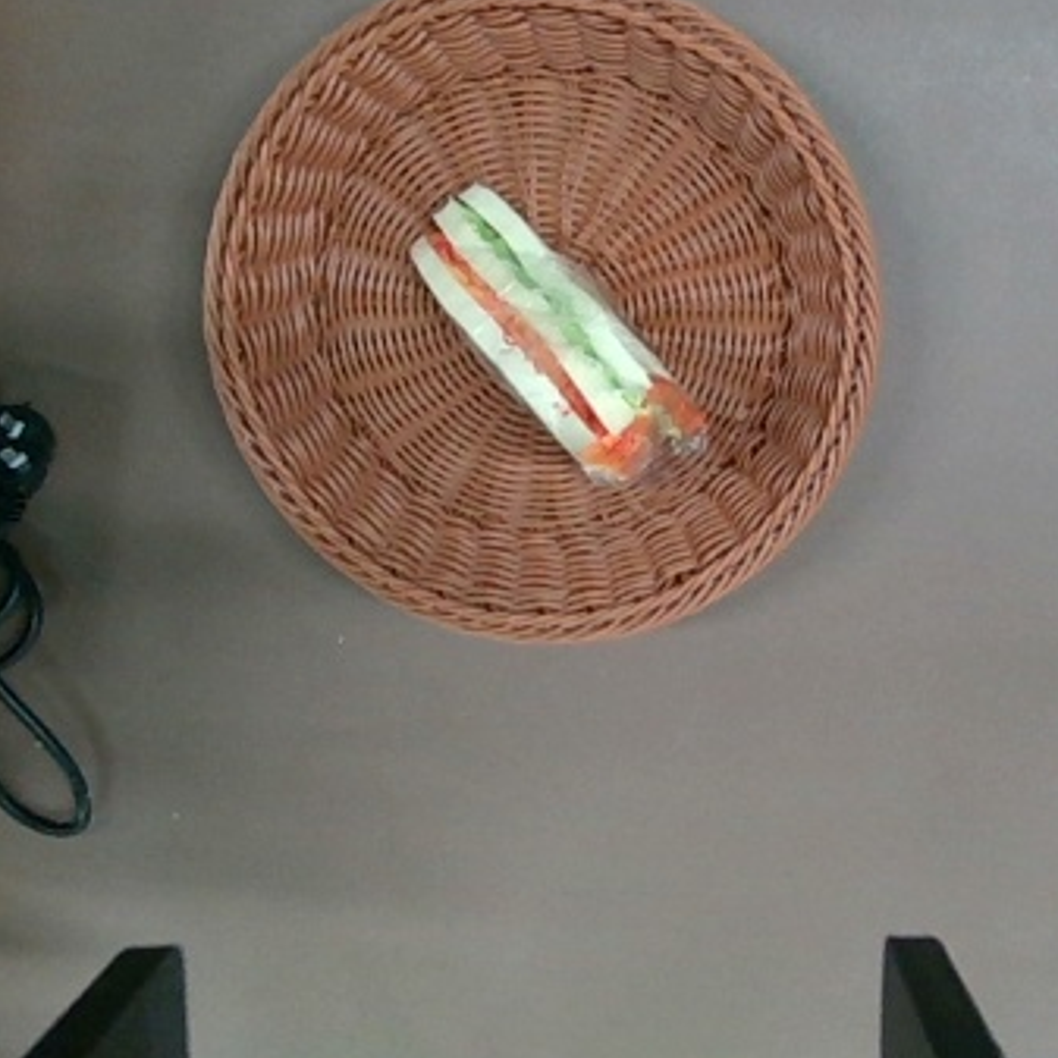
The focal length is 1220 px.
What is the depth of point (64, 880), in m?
0.637
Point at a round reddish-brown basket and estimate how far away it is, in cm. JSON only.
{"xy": [321, 246], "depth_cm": 55.5}
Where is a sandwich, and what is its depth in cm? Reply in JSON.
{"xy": [557, 334], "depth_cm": 49.9}
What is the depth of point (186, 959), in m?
0.648
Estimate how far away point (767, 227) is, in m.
0.563
